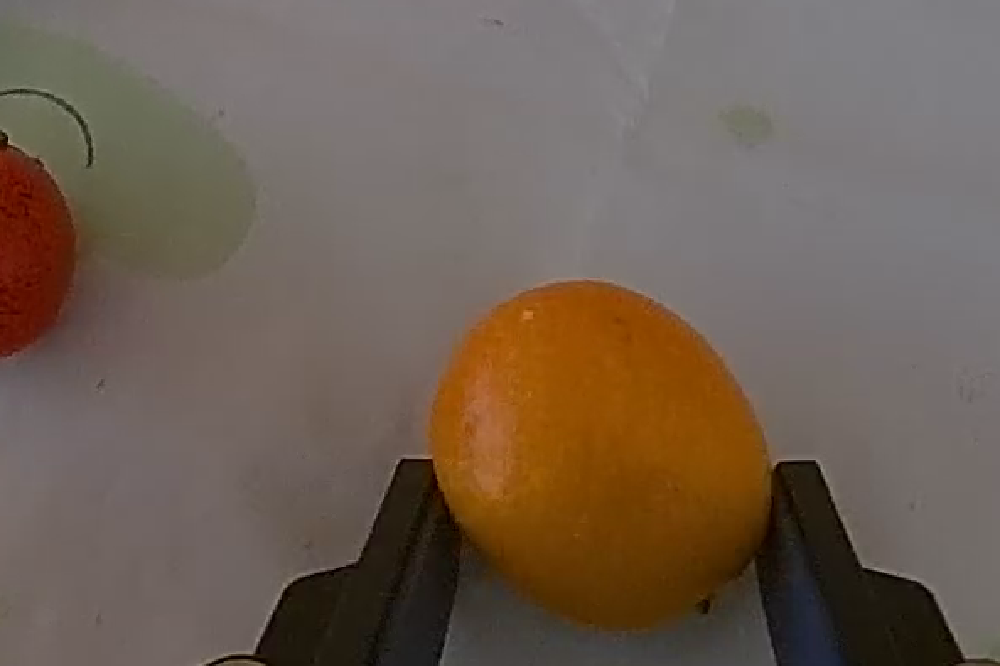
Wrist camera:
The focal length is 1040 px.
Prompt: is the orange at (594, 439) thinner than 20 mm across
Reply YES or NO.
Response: NO.

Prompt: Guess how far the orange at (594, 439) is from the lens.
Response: 10.6 cm.

